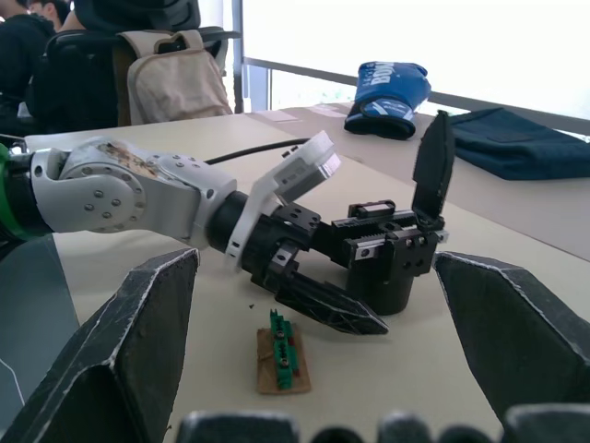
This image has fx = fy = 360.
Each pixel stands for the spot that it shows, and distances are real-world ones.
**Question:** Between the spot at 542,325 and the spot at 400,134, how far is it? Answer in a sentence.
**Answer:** Measured in 3D, the distance from the spot at 400,134 to the spot at 542,325 is 653 mm.

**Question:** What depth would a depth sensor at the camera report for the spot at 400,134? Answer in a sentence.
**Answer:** From the lens, the spot at 400,134 is about 677 mm away.

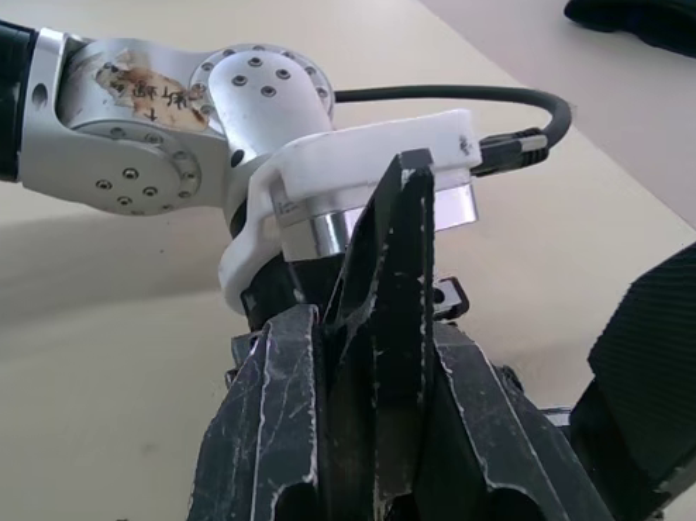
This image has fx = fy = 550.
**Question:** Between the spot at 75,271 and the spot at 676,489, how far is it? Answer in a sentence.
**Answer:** Measured in 3D, the distance from the spot at 676,489 to the spot at 75,271 is 234 mm.

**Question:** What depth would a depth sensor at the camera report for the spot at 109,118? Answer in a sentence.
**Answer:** From the lens, the spot at 109,118 is about 182 mm away.

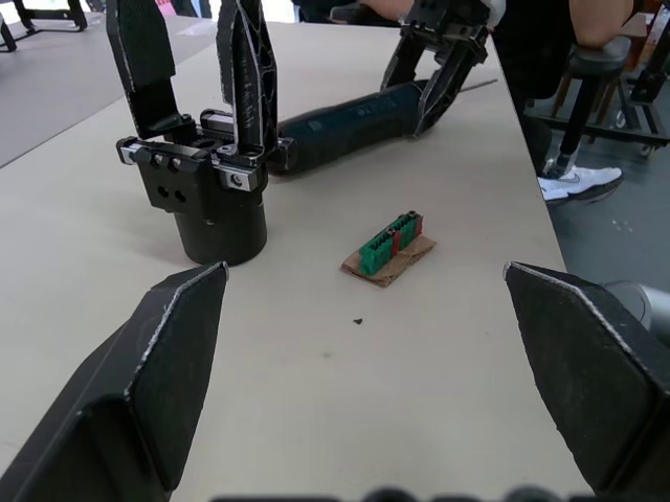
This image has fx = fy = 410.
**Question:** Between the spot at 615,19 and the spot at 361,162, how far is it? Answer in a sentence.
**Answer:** Measured in 3D, the distance from the spot at 361,162 to the spot at 615,19 is 780 mm.

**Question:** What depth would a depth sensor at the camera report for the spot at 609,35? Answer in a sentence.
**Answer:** From the lens, the spot at 609,35 is about 787 mm away.

